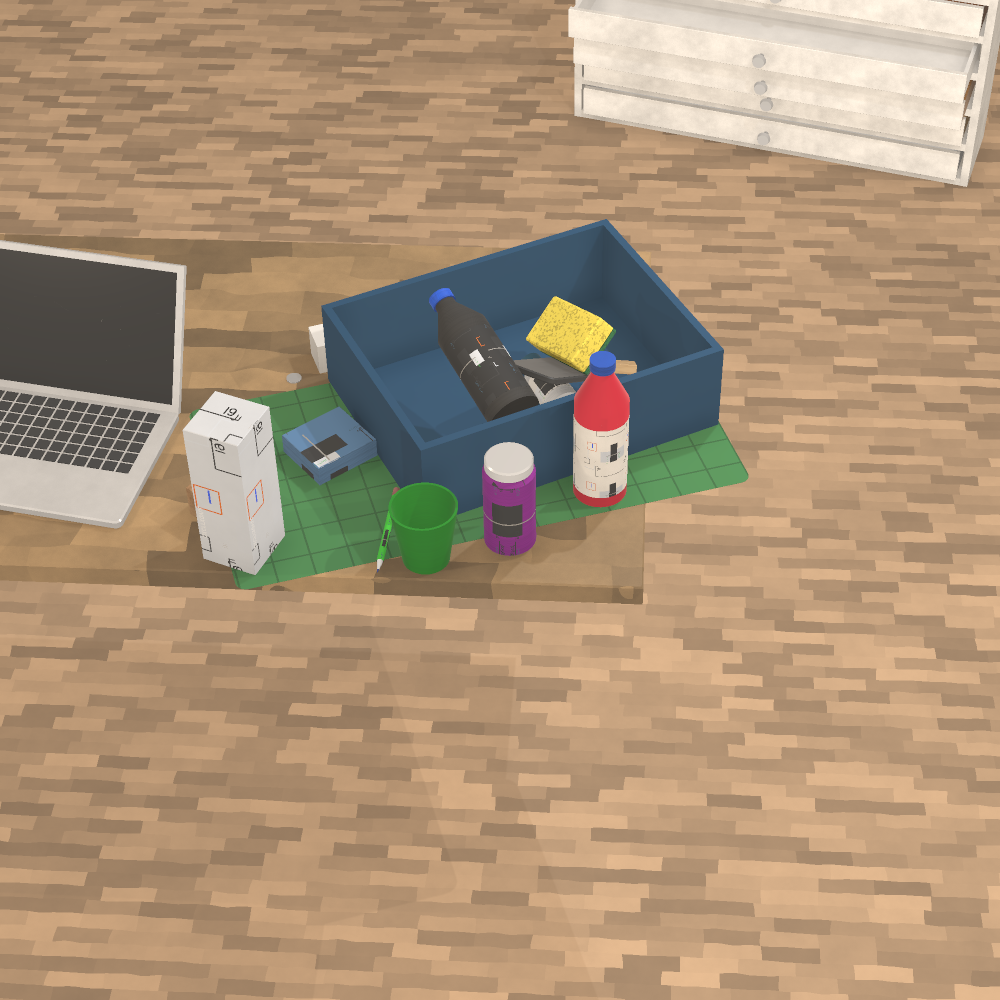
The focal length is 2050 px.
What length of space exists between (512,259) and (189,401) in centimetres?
44.9

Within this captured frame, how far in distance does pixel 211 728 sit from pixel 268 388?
807 millimetres

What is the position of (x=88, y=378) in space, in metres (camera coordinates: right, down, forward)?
(-0.517, -0.153, 2.575)

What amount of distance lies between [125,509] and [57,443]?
0.154 meters

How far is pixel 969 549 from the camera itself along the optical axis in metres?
3.484

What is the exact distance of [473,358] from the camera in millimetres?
2417

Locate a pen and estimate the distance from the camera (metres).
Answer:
[385,537], 2.400 metres

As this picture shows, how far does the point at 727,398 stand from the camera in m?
3.779

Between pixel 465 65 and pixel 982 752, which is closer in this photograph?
pixel 982 752

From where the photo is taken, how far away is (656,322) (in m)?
2.596

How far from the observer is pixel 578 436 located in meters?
2.385

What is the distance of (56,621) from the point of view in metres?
3.398

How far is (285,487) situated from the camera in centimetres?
247.8

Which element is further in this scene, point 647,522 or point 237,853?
point 647,522

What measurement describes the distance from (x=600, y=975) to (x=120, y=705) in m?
0.903

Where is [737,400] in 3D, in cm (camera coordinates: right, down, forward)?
(43.7, -18.3, 377.4)

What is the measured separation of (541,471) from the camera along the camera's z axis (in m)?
2.456

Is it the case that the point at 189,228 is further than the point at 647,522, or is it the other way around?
the point at 189,228
